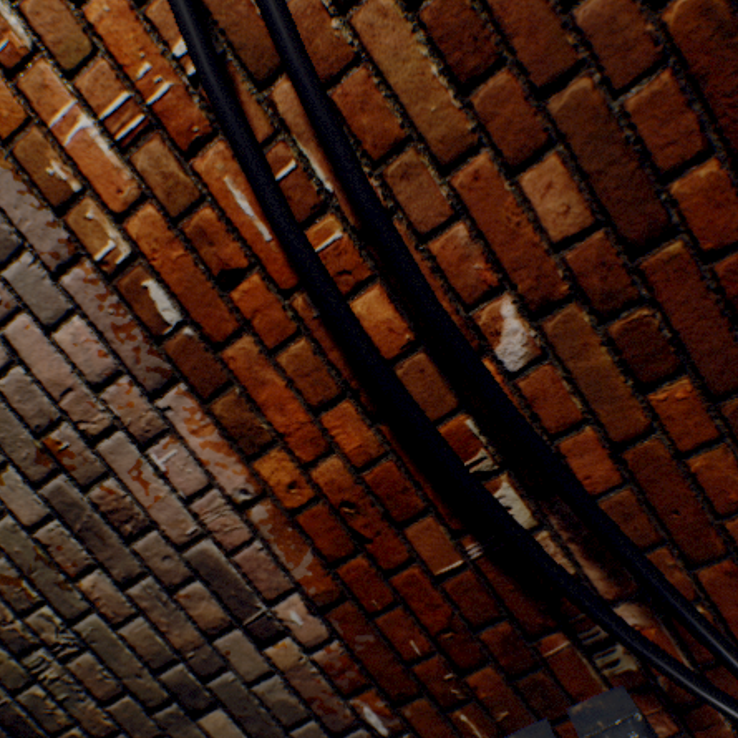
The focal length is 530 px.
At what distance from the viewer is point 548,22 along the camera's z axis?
0.93m

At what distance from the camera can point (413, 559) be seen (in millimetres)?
1157

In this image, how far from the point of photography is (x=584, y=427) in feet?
3.51

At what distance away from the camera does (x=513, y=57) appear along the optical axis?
95 centimetres

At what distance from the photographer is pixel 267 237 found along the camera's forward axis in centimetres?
107

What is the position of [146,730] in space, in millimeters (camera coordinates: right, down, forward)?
(-584, 950, 1263)

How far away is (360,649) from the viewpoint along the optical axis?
1.20 meters

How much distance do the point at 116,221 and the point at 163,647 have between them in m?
0.99

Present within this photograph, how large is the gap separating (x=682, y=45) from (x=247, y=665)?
148 cm

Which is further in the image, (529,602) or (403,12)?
(529,602)

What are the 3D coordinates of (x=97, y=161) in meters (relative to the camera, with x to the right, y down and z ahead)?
(-0.53, -0.40, 1.06)

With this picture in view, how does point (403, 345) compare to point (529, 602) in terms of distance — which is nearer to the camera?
point (403, 345)

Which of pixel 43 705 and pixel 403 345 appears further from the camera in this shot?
pixel 43 705

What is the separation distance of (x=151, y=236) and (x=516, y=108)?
71 centimetres

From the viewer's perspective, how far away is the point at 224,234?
1.07 meters

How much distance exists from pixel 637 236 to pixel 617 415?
0.33 meters

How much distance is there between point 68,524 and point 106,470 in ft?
0.58

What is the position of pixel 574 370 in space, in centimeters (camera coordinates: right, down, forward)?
(39, 1, 105)

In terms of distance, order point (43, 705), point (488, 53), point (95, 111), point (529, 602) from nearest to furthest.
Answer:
point (488, 53), point (95, 111), point (529, 602), point (43, 705)

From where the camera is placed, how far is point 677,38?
0.90m

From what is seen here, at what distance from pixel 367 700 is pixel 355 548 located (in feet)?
1.37

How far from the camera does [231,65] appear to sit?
1.02 m

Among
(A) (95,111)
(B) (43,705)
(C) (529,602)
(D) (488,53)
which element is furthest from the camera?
(B) (43,705)
